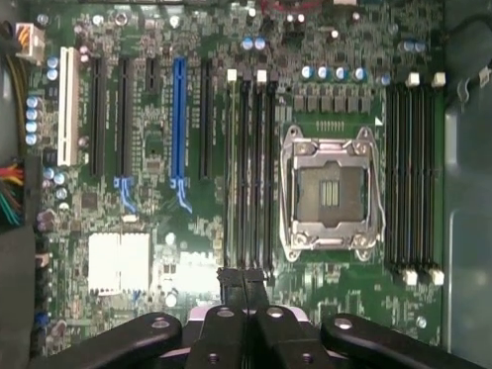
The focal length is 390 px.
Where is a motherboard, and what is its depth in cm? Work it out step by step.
Position in the image: (236, 137)
Edges: (44, 175), (441, 164)
Size in the image = √((441 - 44)² + (175 - 164)²) = 397 px
Real size ≈ 30.7 cm
Distance from the camera = focal length · real size / size in the image = 390 · 30.7 / 397 = 30.2 cm
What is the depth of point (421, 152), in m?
0.304
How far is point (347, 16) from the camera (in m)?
0.306
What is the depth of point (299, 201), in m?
0.300
